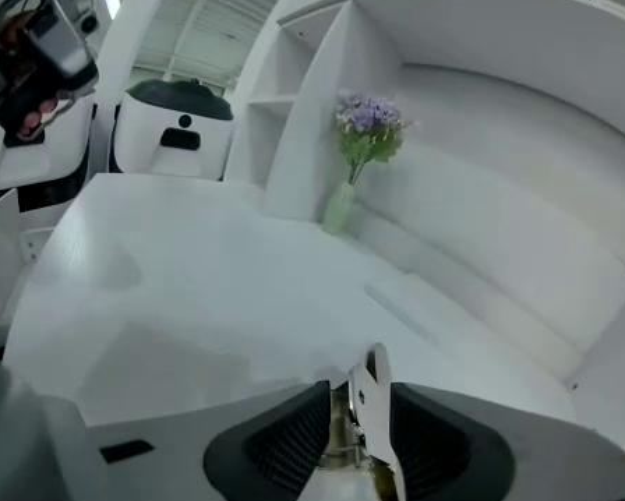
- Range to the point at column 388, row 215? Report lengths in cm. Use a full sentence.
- In camera coordinates, the point at column 388, row 215 has a depth of 50.7 centimetres.
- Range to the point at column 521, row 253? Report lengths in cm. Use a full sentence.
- In camera coordinates, the point at column 521, row 253 has a depth of 28.6 centimetres.
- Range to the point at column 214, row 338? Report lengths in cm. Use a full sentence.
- In camera coordinates, the point at column 214, row 338 has a depth of 16.7 centimetres.
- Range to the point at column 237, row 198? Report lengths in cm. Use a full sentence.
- In camera coordinates, the point at column 237, row 198 has a depth of 54.6 centimetres.
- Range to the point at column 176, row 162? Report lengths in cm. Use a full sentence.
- In camera coordinates, the point at column 176, row 162 has a depth of 87.1 centimetres.
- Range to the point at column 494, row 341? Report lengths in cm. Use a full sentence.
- In camera coordinates, the point at column 494, row 341 has a depth of 27.7 centimetres.
